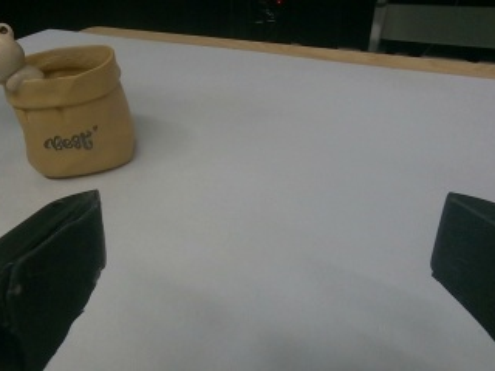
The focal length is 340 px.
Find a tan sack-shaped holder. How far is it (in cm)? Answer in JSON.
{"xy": [70, 105], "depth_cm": 22.0}
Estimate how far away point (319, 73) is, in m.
0.372
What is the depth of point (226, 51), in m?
0.449
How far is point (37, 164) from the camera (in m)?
0.247
